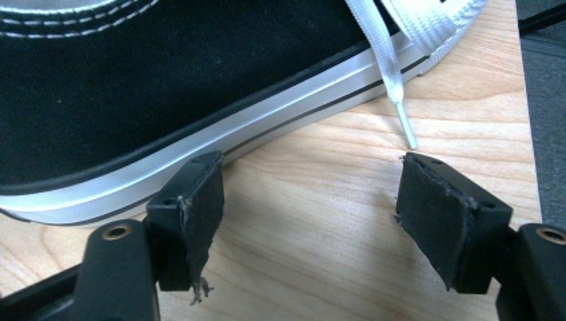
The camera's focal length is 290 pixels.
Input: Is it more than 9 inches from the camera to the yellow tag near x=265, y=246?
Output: not found
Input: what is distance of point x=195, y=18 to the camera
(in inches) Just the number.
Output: 3.1
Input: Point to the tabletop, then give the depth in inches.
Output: x=321, y=221, 4.1 inches
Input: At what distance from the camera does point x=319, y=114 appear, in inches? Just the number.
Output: 4.8
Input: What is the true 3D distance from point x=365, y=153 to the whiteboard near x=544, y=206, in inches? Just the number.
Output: not found
